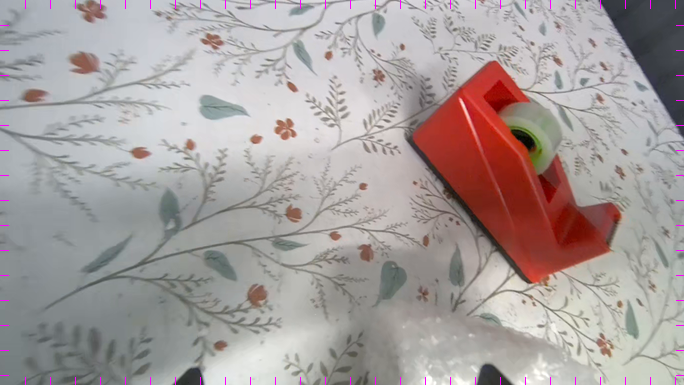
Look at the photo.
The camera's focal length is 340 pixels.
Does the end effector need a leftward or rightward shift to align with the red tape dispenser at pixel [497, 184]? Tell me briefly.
That's right.

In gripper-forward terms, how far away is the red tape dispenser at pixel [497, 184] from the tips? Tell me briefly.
160mm along the approach axis.

